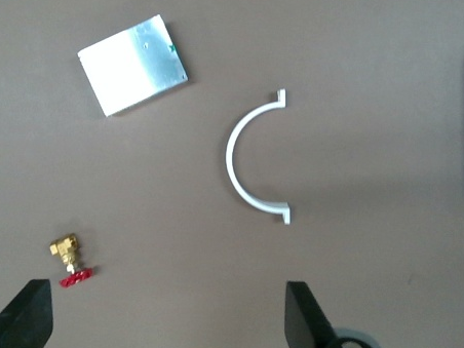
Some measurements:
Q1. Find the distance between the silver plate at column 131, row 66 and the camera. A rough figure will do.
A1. 0.57 m

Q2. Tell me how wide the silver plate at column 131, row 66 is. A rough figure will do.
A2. 0.13 m

